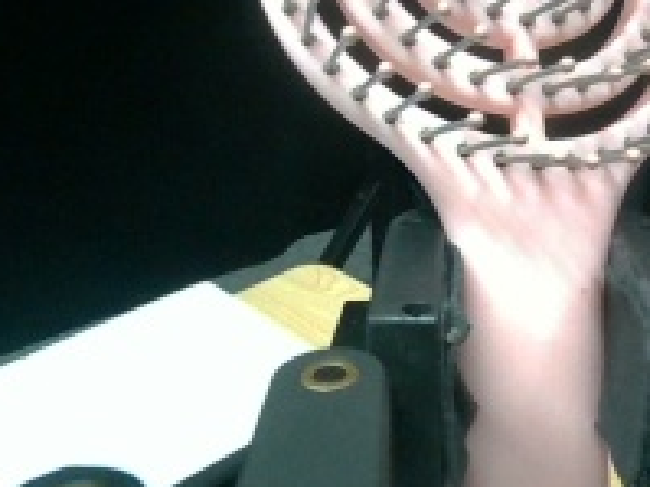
1. depth of the surface at column 537, row 403
Answer in a sentence.
The surface at column 537, row 403 sits about 8.7 centimeters away.
2. Tell me the distance from the viewpoint to the surface at column 207, row 256. Tell me briefly.
Around 111.5 centimeters.
3. how far apart the surface at column 530, row 276 and the surface at column 481, row 289
Answer in a sentence.
They're about 0.6 centimeters apart.
4. Give me the range from the camera to the surface at column 204, row 178. Tell me briefly.
Estimated at 105.8 centimeters.
5. Is it the case that the surface at column 119, row 112 lies farther from the camera than the surface at column 586, row 419? Answer yes or no.
yes
6. Find the distance between the surface at column 537, row 403 and the surface at column 119, row 112. Tell me briefly.
approx 91.6 centimeters
7. Camera distance of the surface at column 481, row 289? Tell me briefly.
Close to 8.9 centimeters.
